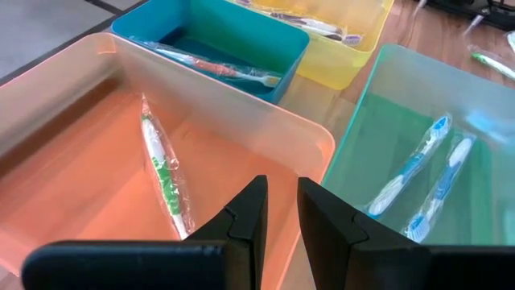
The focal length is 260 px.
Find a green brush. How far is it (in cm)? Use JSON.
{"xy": [165, 179], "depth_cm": 24.2}
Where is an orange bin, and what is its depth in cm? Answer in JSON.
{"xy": [81, 121], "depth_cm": 27.4}
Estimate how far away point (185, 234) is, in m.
0.215
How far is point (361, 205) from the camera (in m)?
0.259
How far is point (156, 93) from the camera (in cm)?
29.1
